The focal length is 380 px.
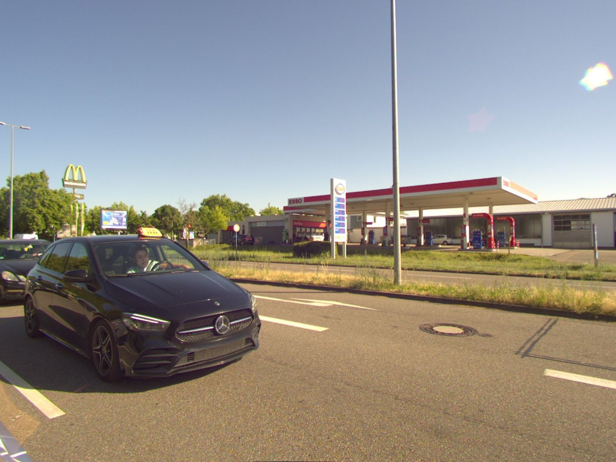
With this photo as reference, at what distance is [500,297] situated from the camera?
319 inches

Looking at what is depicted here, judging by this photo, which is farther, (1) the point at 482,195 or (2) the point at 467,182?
(1) the point at 482,195

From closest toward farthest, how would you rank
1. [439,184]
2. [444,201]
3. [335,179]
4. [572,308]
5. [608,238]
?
[572,308], [335,179], [439,184], [444,201], [608,238]

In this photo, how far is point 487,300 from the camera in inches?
316

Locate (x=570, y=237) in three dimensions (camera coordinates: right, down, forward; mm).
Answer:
(32025, 806, 48385)

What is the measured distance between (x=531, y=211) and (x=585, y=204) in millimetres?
6940

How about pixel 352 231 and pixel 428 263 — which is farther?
pixel 352 231

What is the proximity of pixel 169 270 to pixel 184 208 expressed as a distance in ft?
139

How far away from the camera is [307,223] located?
58083 millimetres

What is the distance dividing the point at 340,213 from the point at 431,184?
9299 mm

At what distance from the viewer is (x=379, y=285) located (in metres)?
10.1

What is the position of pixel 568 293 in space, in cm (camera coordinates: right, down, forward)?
(500, 116, 763)

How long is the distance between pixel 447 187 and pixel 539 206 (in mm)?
28720

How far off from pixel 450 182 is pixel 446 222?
82.8ft

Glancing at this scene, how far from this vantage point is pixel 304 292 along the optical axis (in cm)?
1031

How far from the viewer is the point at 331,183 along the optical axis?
3138cm

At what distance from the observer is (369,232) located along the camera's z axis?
215 feet

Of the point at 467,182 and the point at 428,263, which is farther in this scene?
the point at 467,182

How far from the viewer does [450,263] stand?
1040 inches

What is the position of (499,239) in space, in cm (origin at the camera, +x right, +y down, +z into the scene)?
(2070, 90, 4264)

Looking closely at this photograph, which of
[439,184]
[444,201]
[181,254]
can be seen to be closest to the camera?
[181,254]

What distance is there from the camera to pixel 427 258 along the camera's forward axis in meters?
31.1

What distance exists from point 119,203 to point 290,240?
36318 millimetres
